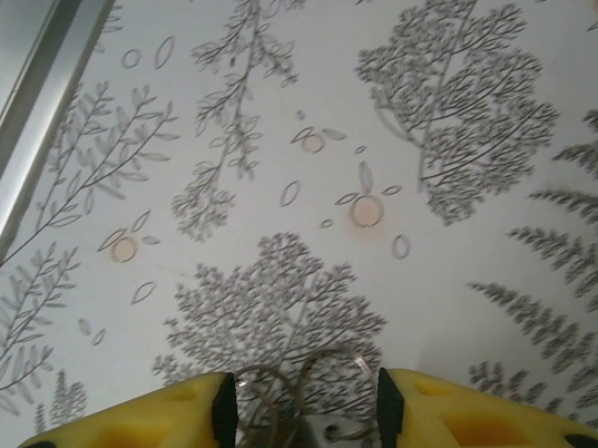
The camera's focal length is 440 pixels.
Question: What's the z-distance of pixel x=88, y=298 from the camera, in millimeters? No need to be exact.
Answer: 128

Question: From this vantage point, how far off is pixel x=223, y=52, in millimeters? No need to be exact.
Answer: 138

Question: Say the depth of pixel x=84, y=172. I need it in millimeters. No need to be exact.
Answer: 136

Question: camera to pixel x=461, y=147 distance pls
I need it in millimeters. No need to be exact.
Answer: 124

